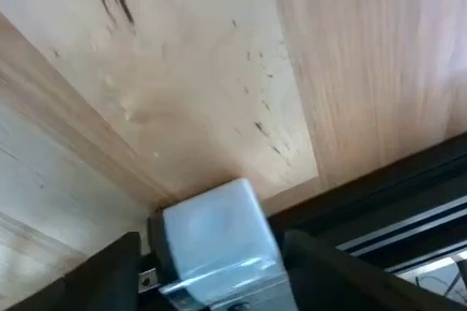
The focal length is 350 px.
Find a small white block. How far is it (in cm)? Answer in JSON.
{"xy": [216, 241], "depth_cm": 9.4}
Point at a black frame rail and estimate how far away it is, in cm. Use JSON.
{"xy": [447, 204], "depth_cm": 11.3}
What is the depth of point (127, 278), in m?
0.087
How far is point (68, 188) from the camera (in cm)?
9.9
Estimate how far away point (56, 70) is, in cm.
7.0
